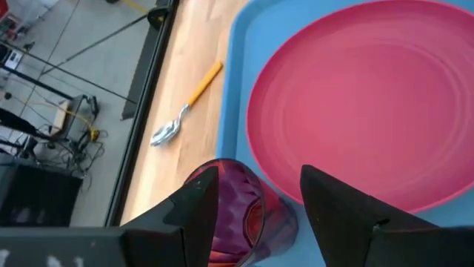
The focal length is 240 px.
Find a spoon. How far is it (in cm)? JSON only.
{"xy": [168, 130], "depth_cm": 42.5}
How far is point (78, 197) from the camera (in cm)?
217.7
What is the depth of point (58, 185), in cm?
210.7
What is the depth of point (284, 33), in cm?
38.4
